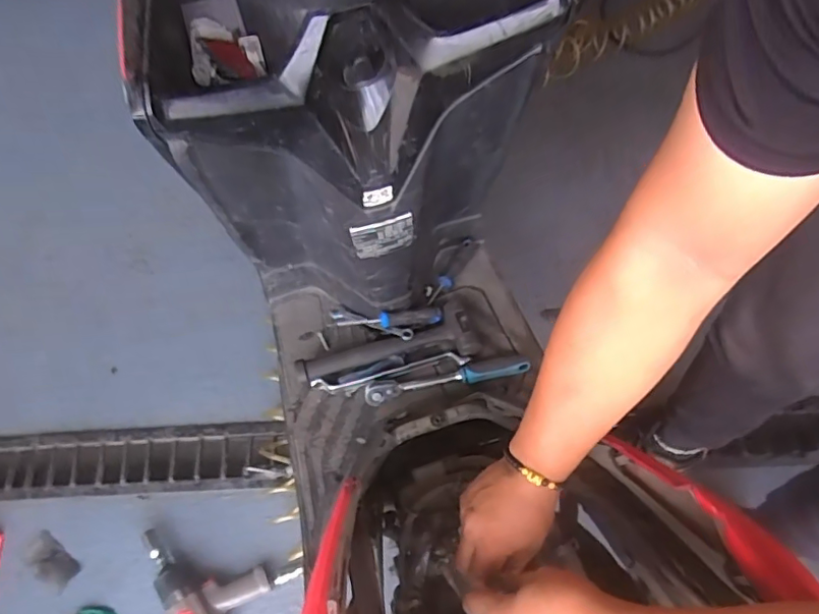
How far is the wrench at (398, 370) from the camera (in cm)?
85.9
